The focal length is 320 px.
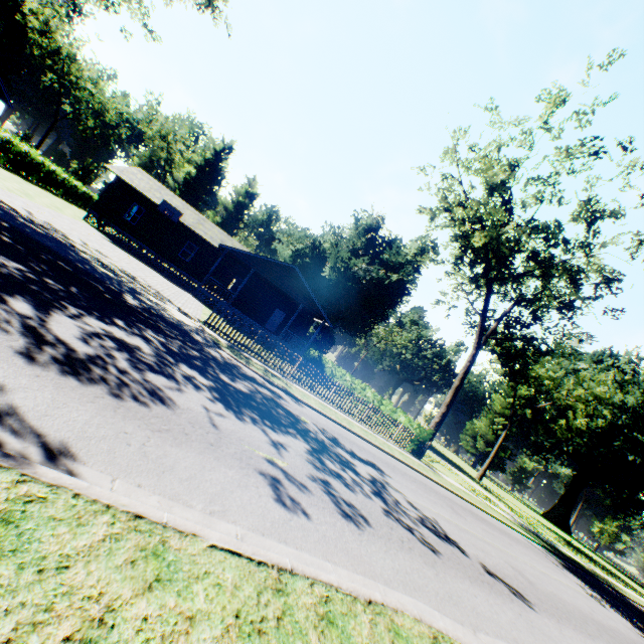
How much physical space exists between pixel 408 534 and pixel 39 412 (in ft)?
21.5

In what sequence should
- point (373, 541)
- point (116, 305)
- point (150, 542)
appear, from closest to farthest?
1. point (150, 542)
2. point (373, 541)
3. point (116, 305)

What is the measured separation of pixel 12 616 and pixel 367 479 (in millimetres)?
7770

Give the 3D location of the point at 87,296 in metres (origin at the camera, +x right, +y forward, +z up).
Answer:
(-5.54, 7.59, 0.60)

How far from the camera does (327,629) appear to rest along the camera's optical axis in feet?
9.18

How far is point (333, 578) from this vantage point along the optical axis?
11.5ft

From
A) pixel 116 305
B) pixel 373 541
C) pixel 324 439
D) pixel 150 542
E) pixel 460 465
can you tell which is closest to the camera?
pixel 150 542

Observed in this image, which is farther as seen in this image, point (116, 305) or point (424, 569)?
point (116, 305)

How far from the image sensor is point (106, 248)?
18.5 m

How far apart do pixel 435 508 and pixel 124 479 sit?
10.1 m

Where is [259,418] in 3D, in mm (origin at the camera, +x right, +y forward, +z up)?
(-1441, 7379, -2202)

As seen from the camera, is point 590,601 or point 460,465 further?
point 460,465

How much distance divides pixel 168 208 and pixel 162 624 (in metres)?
29.0

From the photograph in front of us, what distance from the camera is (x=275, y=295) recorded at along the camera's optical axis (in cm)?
3164

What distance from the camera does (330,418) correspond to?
1318cm

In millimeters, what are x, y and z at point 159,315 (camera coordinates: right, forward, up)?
(-5358, 10617, 216)

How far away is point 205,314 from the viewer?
19469mm

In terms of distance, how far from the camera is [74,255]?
1073cm

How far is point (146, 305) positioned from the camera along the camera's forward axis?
424 inches

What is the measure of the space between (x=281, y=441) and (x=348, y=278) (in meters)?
33.7

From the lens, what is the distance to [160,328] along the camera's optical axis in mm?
9188

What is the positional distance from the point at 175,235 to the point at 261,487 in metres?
28.1

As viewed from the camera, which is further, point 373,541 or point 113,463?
point 373,541
